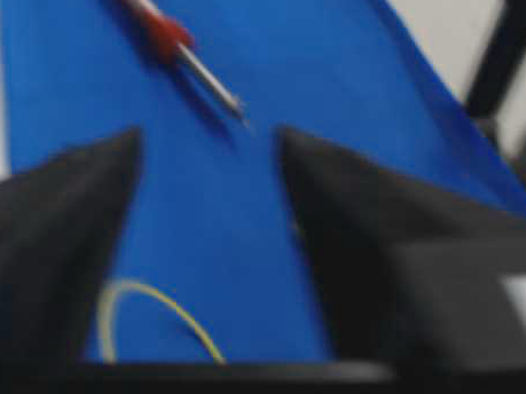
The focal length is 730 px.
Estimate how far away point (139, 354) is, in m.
0.335
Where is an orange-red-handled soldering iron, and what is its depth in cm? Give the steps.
Position in the image: (171, 39)
Edge pixels: (157, 54), (187, 31)
Apparent size = √((187 - 157)² + (54 - 31)²) = 38 px
Actual size ≈ 2.5 cm
Distance from the camera = focal length · actual size / apparent size = 730 · 2.5 / 38 = 48.0 cm
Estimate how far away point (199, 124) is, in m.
0.451
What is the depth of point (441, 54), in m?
0.629
